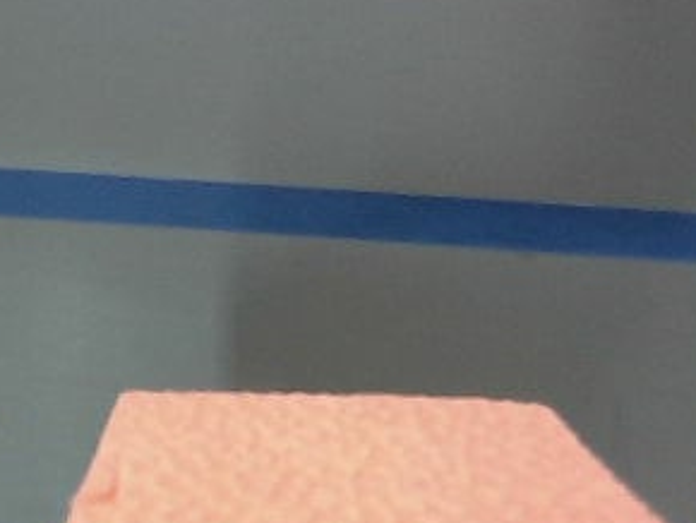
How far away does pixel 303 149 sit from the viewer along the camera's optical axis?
242 millimetres

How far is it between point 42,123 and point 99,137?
13 mm

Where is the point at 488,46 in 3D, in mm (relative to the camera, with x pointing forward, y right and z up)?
(238, 29, 44)

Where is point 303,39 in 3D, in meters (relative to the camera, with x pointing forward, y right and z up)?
(0.240, -0.010, 0.047)

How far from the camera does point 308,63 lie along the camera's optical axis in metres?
0.241

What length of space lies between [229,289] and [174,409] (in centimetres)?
9.9

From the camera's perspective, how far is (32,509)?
25.0cm

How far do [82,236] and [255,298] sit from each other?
1.63 inches

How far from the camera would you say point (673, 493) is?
0.240 meters

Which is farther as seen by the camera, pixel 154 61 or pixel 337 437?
pixel 154 61

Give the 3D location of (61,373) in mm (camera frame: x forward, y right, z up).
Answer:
(248, -66, -25)

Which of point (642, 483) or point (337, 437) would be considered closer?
point (337, 437)

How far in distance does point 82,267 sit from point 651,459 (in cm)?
13.1

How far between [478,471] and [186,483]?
0.113 feet

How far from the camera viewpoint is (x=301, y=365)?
0.244 metres

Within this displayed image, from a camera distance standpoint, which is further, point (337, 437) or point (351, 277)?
point (351, 277)

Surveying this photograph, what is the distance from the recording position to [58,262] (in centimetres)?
24.7

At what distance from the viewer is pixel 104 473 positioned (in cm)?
12.1

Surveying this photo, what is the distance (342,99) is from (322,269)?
36 millimetres

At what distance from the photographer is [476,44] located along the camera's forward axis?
0.238 metres

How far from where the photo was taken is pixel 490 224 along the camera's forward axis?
24.0 cm
